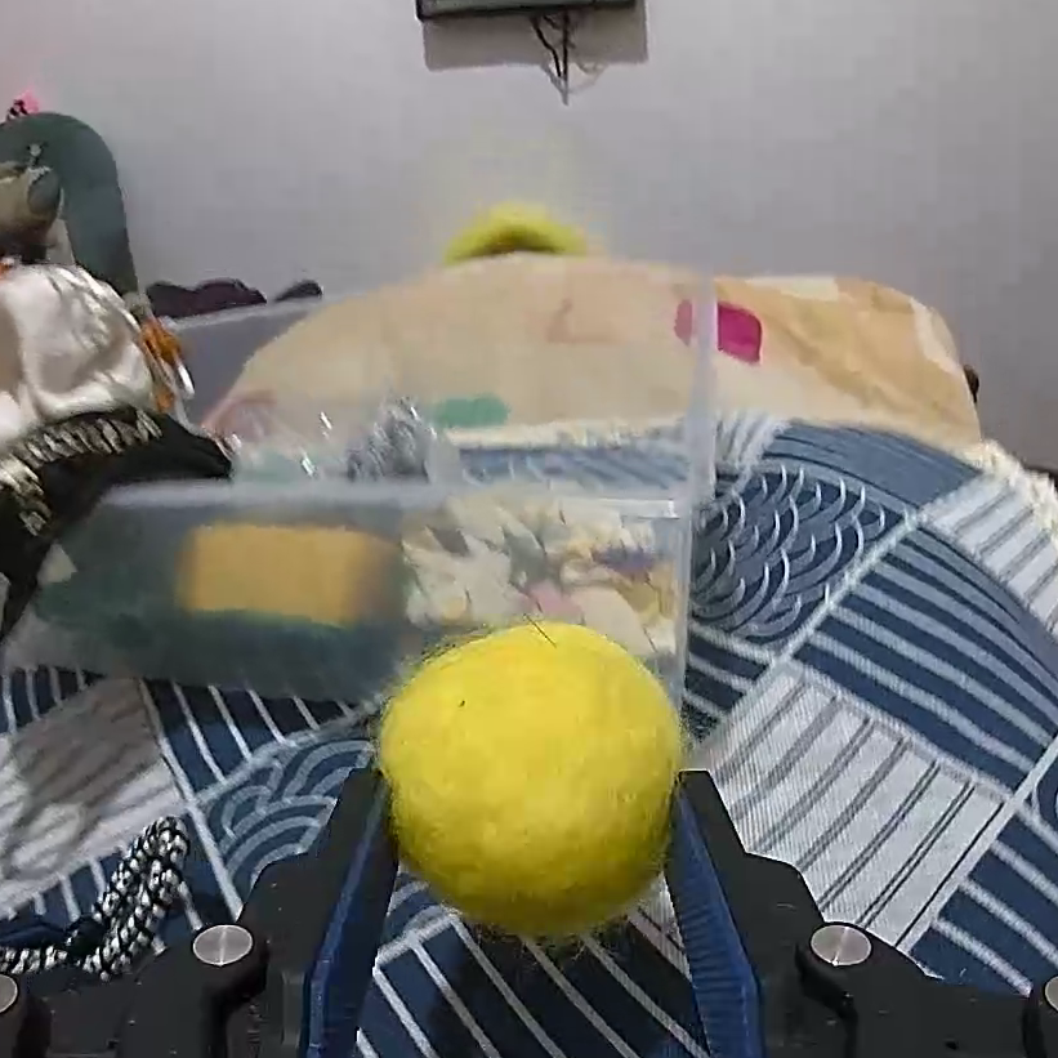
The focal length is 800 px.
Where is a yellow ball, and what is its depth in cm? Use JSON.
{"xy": [527, 745], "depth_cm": 11.0}
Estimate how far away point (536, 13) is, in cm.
117.0
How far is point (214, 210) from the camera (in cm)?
150.2
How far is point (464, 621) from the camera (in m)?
0.19
